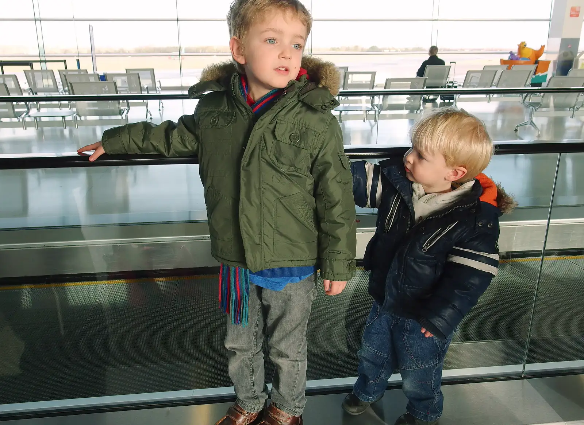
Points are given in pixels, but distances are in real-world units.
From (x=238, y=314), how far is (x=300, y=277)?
0.20 metres

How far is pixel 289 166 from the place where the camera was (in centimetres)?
111

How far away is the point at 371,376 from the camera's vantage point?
1426 millimetres

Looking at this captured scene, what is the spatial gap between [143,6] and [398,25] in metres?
6.67

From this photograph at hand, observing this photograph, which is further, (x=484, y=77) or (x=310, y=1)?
(x=310, y=1)

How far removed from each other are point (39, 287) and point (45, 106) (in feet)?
18.0

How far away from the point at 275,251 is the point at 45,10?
12.7 metres

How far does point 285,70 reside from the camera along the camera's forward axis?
43.9 inches

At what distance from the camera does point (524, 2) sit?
1245cm

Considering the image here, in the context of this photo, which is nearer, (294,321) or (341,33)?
(294,321)

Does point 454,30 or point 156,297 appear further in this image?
point 454,30

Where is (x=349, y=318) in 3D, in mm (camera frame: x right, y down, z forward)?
(283, 523, 2291)

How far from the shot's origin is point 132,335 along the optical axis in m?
1.82

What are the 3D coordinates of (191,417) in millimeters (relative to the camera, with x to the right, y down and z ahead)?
(-326, 667, 1499)

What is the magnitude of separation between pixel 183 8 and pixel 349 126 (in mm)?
7639

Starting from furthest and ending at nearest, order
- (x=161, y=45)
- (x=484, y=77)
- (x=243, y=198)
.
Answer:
(x=161, y=45) → (x=484, y=77) → (x=243, y=198)

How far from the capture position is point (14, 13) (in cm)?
1112

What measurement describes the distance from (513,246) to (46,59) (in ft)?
41.5

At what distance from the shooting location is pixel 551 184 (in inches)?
65.2

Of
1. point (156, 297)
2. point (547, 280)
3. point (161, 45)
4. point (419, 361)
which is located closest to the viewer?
point (419, 361)

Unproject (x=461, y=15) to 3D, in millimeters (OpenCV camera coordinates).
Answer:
(4604, -5348, 12562)

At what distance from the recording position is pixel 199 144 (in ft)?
4.03

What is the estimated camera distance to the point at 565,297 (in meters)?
1.93
